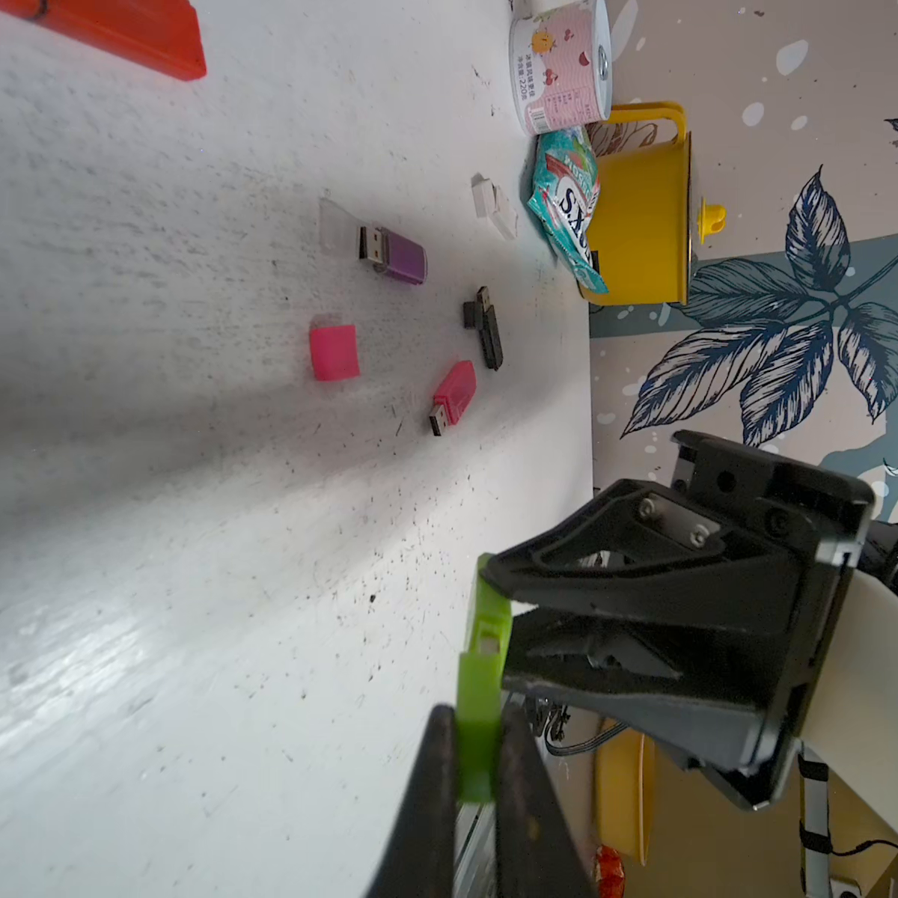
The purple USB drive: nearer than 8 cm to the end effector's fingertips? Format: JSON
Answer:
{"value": false}
